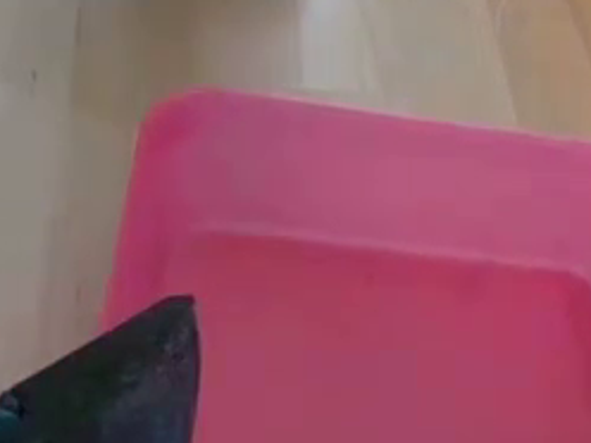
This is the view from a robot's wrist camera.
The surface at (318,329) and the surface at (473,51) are 6.3 in apart.
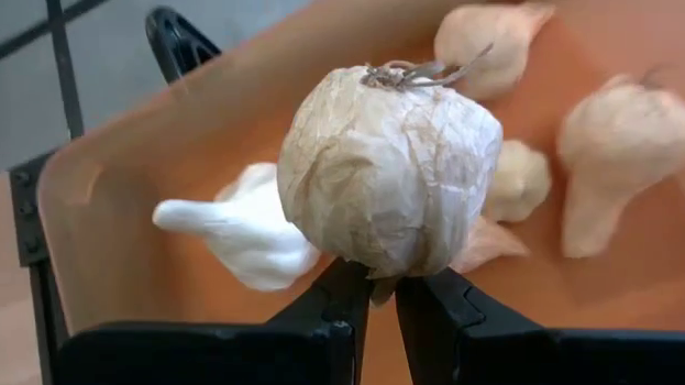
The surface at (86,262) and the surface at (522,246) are 7.4 in apart.
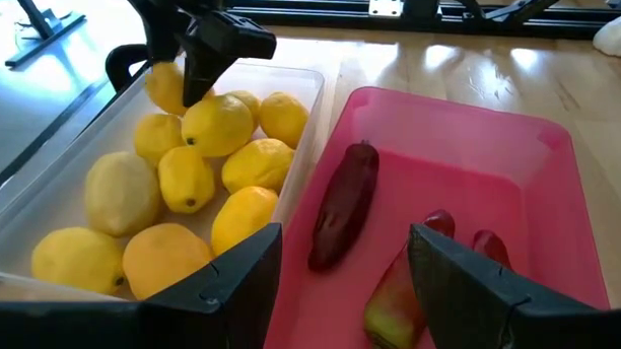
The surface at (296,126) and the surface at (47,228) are 9.3 in apart.
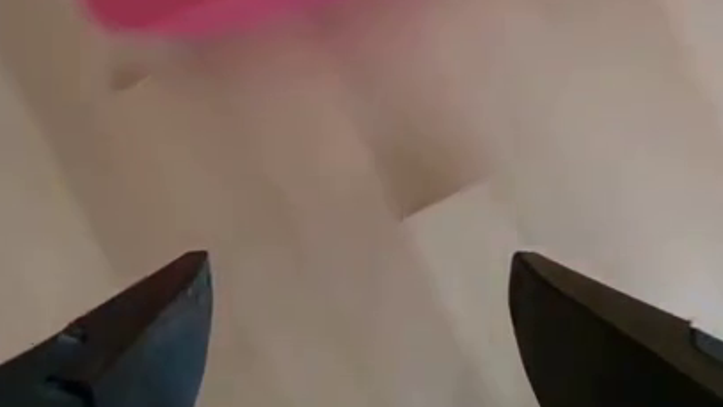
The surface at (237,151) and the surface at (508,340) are 6.0 in apart.
